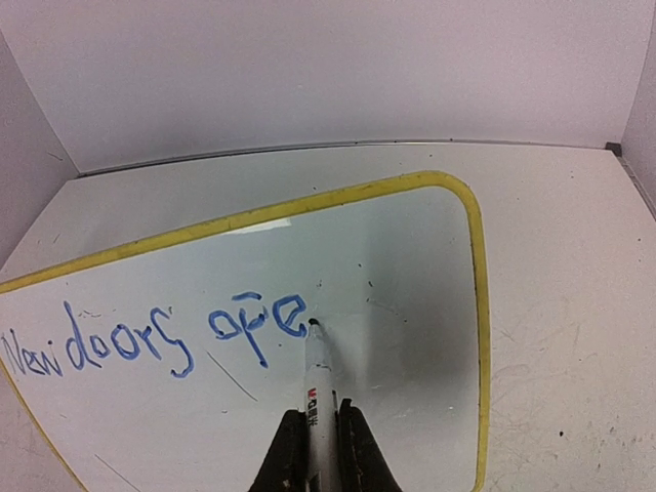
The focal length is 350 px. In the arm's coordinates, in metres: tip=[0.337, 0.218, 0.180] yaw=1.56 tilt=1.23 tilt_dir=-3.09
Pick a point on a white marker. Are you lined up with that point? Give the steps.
White marker: at (320, 394)
Spot straight below the gripper: (371, 484)
Error right in the picture: about -0.001 m
Error up in the picture: about 0.010 m
Picture right, in the arm's axes = (cos(yaw), sin(yaw)) = (cos(1.56), sin(1.56)) = (0.011, 1.000)
Picture up, in the arm's axes = (-sin(yaw), cos(yaw)) = (-1.000, 0.011)
Move = error right * picture right + error up * picture up = -0.001 * (0.011, 1.000) + 0.010 * (-1.000, 0.011) = (-0.010, -0.001) m
Target = tip + move = (0.337, 0.218) + (-0.010, -0.001) = (0.327, 0.217) m
Distance to move = sqrt((-0.010)^2 + (-0.001)^2) = 0.010 m
Lined up (within 0.02 m)? 0.010 < 0.02, so yes
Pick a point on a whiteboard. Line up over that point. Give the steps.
Whiteboard: at (154, 363)
Spot straight below the gripper: (371, 484)
Error right in the picture: about -0.090 m
Error up in the picture: about 0.040 m
Picture right, in the arm's axes = (cos(yaw), sin(yaw)) = (cos(1.56), sin(1.56)) = (0.011, 1.000)
Picture up, in the arm's axes = (-sin(yaw), cos(yaw)) = (-1.000, 0.011)
Move = error right * picture right + error up * picture up = -0.090 * (0.011, 1.000) + 0.040 * (-1.000, 0.011) = (-0.041, -0.090) m
Target = tip + move = (0.337, 0.218) + (-0.041, -0.090) = (0.296, 0.128) m
Distance to move = sqrt((-0.041)^2 + (-0.090)^2) = 0.099 m
Already lined up (within 0.02 m)? 0.099 >= 0.02, so no
